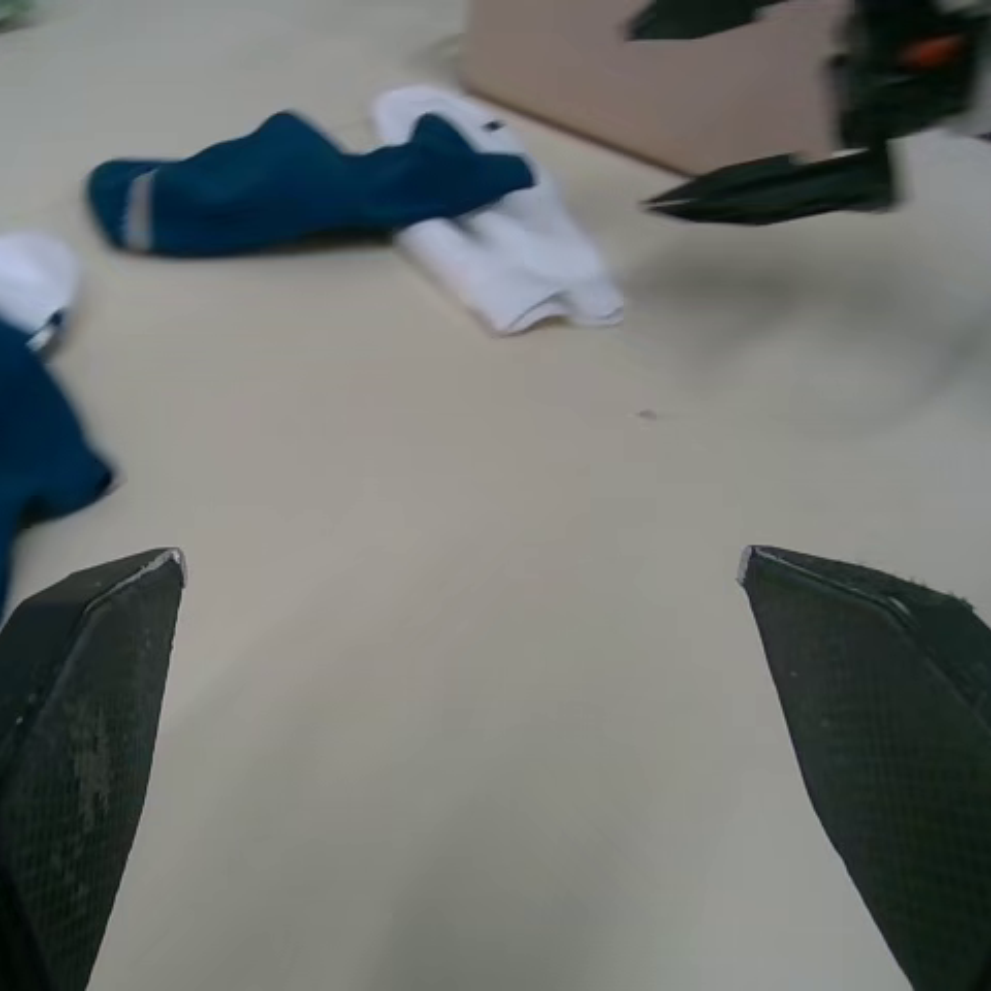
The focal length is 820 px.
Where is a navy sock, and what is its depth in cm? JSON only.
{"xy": [271, 186], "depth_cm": 32.2}
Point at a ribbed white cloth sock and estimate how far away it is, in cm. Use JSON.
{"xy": [519, 259], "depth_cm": 34.0}
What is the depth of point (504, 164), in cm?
37.1
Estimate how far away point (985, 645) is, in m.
0.07
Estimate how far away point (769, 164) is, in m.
0.29
